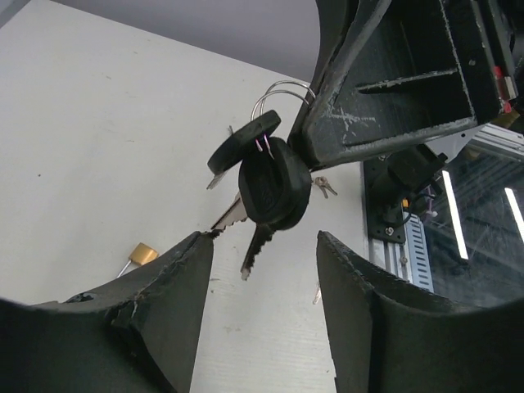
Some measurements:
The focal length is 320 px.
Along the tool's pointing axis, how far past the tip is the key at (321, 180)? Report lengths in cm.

31.9

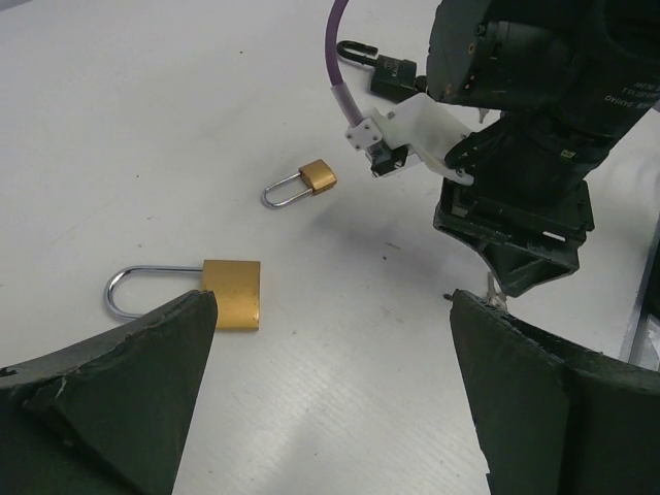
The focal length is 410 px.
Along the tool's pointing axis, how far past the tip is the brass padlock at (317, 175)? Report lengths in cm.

22.1

